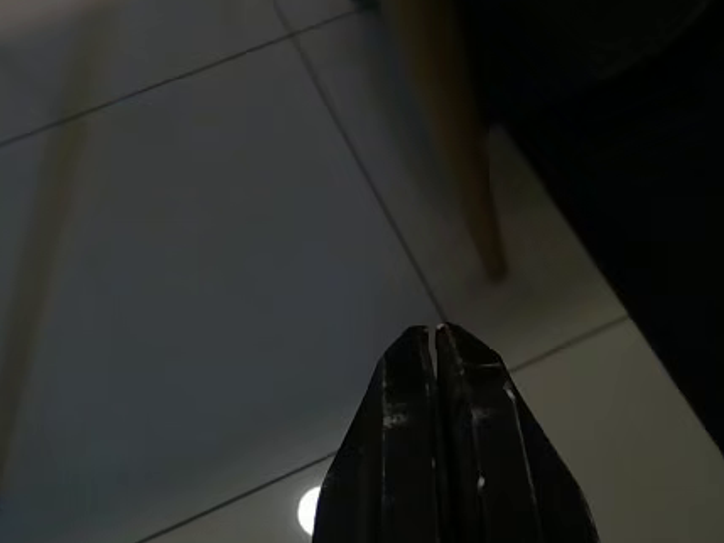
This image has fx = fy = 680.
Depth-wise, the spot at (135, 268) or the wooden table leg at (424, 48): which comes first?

The wooden table leg at (424, 48)

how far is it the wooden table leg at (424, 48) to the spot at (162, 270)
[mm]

About 467 mm

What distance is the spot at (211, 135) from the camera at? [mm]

About 874 mm

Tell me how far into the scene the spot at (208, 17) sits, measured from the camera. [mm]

About 942 mm

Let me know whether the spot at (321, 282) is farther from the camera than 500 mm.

Yes

